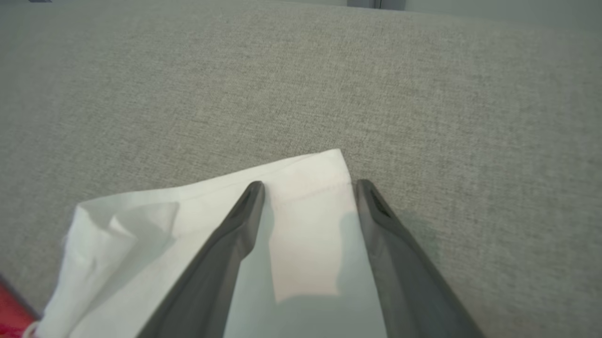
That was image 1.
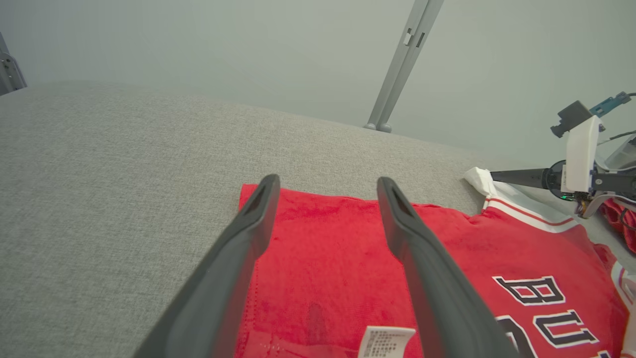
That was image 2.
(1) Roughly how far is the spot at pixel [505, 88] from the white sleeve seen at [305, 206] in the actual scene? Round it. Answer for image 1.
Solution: Roughly 0.11 m
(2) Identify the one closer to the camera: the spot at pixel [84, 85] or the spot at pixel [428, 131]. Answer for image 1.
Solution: The spot at pixel [428, 131]
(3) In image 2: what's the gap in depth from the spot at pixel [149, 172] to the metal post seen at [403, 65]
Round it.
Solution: Roughly 0.41 m
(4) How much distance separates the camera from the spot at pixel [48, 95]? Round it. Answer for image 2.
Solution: Roughly 0.27 m
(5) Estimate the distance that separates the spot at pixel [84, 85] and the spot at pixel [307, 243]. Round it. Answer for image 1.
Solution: Roughly 0.18 m
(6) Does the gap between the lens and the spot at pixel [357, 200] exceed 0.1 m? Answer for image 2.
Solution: Yes
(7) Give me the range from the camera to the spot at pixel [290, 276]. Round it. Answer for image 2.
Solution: Roughly 0.16 m
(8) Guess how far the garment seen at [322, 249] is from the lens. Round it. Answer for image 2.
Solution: Roughly 0.19 m
